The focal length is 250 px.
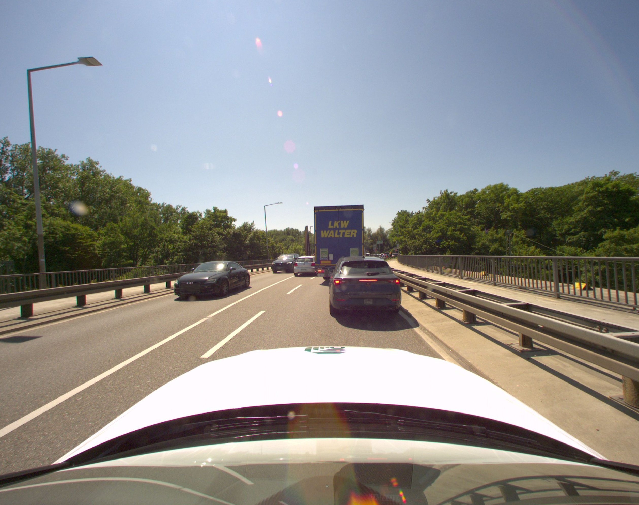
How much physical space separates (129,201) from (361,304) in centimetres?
7174

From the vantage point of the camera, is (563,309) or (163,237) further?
(163,237)

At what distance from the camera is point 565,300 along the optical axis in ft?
18.2

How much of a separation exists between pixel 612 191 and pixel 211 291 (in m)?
70.7

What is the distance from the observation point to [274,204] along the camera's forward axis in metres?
33.9

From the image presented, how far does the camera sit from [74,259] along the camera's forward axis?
34362 mm

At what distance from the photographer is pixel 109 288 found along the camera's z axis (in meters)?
8.25

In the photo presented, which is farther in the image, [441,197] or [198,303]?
[441,197]

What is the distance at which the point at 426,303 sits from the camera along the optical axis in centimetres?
662

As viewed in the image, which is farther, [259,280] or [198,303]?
[259,280]

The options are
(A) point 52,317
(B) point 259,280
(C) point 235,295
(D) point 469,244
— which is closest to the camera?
(A) point 52,317

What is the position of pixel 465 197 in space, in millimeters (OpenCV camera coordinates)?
(36443, -13448, 61378)

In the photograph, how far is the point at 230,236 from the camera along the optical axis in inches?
1281

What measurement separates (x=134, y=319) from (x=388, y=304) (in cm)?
620

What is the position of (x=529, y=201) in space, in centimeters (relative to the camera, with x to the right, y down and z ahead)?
(4889, -1179, 5686)

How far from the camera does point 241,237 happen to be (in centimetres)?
3357

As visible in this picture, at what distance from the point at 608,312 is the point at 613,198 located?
64782 millimetres

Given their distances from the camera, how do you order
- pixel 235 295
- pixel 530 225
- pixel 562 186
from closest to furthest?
1. pixel 235 295
2. pixel 562 186
3. pixel 530 225

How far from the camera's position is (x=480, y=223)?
2224 inches

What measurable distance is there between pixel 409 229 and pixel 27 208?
55.9 m

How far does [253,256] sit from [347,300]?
29.2m

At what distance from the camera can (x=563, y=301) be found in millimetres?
5458

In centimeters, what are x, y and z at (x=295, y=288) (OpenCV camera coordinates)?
(-108, 161, 1127)
